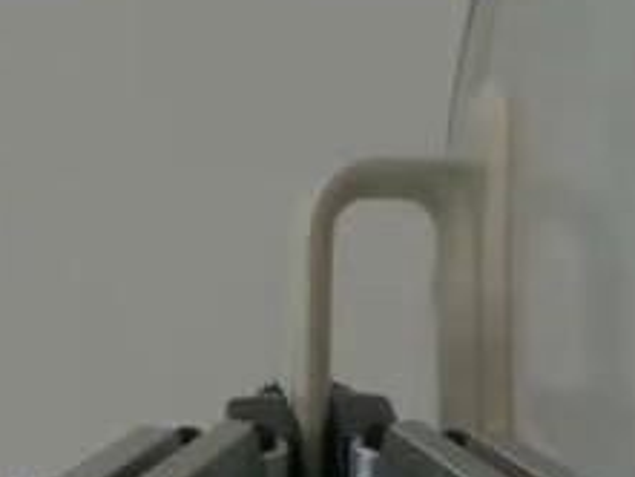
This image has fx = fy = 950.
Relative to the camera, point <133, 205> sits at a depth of 0.60m.
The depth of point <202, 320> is 0.59m.
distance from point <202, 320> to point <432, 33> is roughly 0.23m
